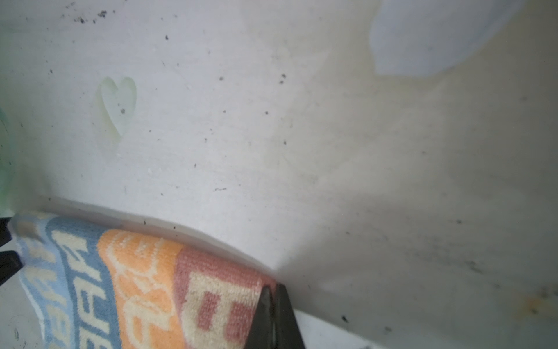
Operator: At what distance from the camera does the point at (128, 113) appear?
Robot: The depth is 12.0 centimetres.
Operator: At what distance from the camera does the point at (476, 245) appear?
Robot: The depth is 6.6 centimetres.
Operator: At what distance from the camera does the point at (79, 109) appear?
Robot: The depth is 13.7 centimetres.
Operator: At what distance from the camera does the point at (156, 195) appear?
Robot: The depth is 12.0 centimetres.
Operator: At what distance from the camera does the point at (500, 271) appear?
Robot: The depth is 6.4 centimetres.
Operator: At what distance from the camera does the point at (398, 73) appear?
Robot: The depth is 6.7 centimetres.
